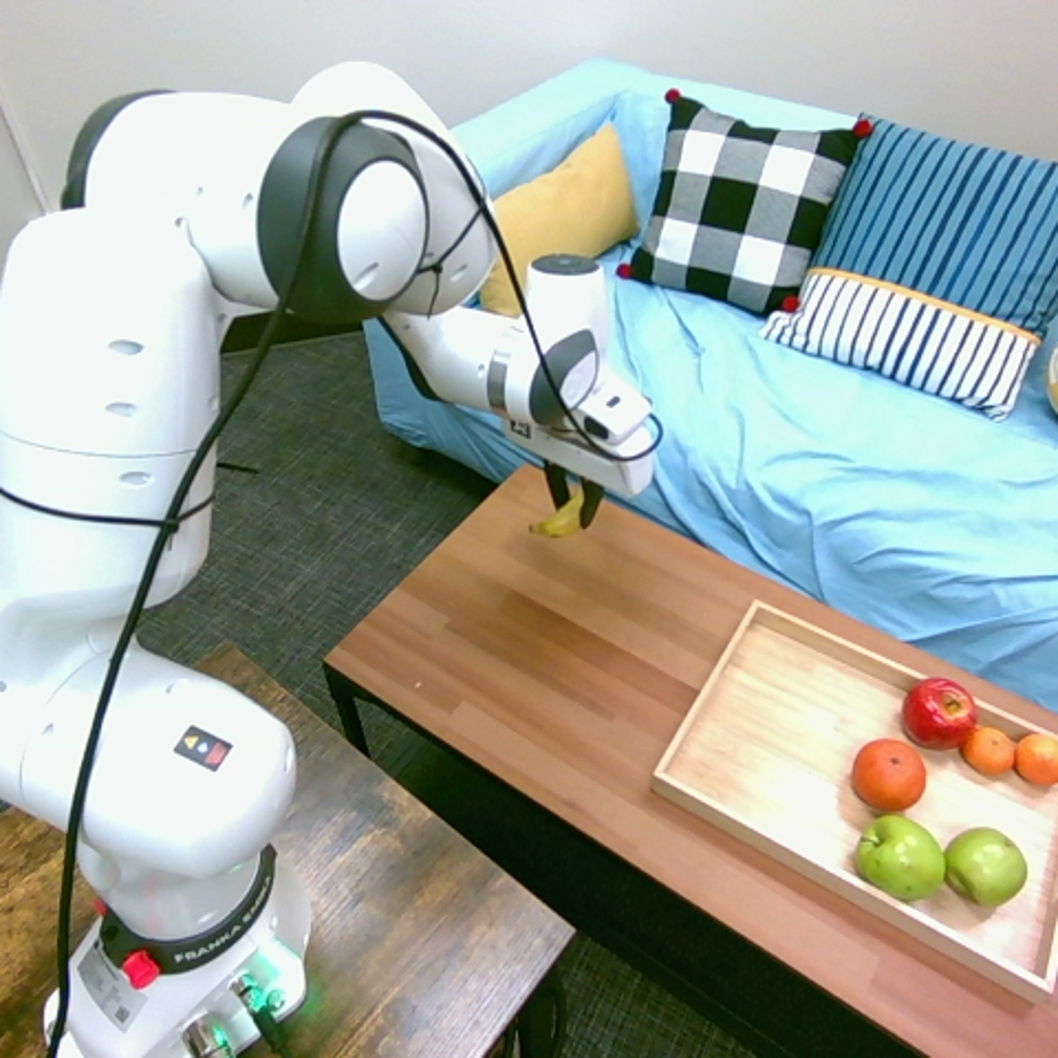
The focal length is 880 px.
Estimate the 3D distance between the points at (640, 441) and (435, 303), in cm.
35.8
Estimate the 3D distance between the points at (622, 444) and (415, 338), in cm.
25.5
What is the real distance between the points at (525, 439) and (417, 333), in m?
0.285
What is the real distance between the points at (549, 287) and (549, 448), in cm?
23.1
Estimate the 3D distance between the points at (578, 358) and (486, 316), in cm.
10.5
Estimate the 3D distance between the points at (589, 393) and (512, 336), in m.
0.095
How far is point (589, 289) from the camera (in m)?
0.840
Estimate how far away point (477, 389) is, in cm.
83.8
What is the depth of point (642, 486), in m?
0.958
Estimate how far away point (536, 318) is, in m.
0.822
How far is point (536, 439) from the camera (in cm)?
102.8
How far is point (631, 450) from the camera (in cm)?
92.5
